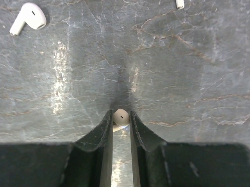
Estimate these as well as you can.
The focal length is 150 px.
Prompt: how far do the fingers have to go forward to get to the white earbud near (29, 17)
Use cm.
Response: 3.7 cm.

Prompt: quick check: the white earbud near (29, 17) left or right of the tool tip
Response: Left.

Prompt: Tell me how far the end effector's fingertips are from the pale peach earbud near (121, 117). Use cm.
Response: 0.3 cm.

